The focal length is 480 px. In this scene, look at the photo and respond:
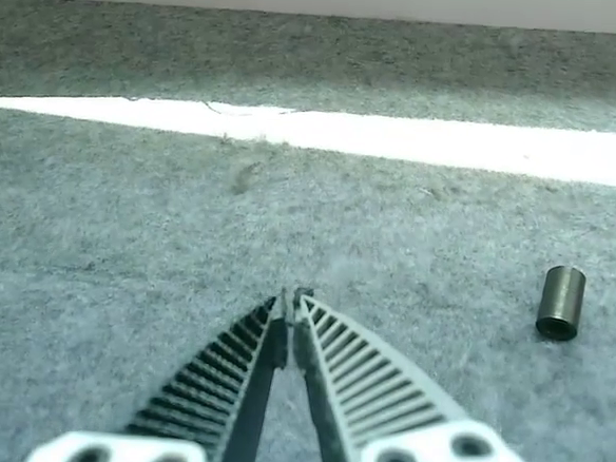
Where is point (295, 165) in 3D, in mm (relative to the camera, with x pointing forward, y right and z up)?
(304, -8, 42)

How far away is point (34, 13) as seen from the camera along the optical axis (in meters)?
0.43

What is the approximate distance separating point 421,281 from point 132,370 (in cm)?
14.7

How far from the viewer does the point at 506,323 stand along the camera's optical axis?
232 mm

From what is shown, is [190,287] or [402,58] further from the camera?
[402,58]

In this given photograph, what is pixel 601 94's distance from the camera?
0.36 metres

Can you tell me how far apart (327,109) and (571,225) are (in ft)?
0.58

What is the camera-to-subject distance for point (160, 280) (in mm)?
248

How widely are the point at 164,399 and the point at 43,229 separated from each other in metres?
0.22

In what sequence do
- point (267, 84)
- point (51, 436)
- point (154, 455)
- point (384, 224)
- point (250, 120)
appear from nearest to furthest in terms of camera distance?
point (154, 455) → point (51, 436) → point (384, 224) → point (250, 120) → point (267, 84)

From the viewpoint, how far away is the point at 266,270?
9.91 inches

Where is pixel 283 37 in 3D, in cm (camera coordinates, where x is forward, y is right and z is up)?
(40.5, -2.1, 16.4)

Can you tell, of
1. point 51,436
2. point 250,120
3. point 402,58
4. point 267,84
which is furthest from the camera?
point 402,58

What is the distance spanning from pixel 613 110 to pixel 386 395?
350mm

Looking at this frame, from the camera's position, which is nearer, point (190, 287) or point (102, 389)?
point (102, 389)

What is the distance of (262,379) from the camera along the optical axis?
106 millimetres

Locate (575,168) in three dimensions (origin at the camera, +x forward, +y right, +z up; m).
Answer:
(0.304, 0.172, 0.040)

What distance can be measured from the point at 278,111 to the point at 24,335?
0.21m

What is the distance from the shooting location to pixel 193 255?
25.7 centimetres

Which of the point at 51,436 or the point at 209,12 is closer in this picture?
the point at 51,436

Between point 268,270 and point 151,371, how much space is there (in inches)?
2.93

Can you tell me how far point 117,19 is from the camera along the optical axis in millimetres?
421

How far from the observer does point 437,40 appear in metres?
0.40
